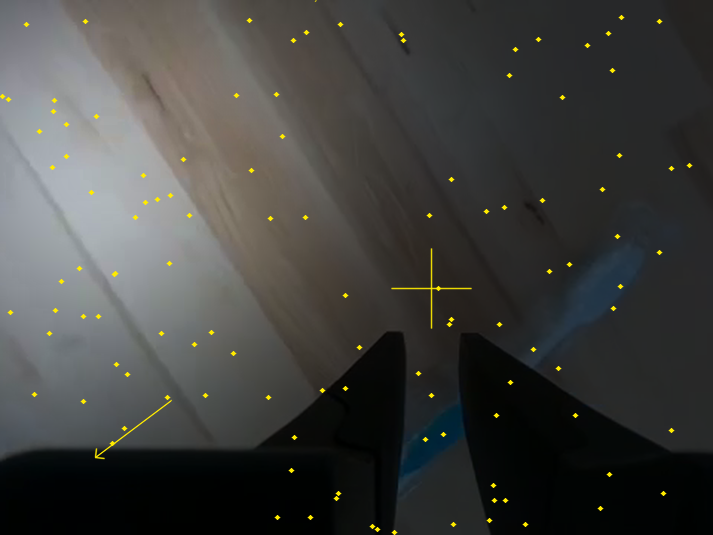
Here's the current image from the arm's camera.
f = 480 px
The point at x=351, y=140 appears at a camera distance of 171 millimetres.
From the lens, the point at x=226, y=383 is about 182 millimetres away.
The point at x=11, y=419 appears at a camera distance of 191 millimetres.
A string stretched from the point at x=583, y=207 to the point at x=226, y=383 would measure 145 millimetres.
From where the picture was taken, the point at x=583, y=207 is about 165 millimetres away.
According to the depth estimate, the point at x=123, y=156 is 179 millimetres from the camera.
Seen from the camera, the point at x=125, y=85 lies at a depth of 176 millimetres.
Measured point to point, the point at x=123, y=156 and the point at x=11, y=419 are 110 millimetres apart.
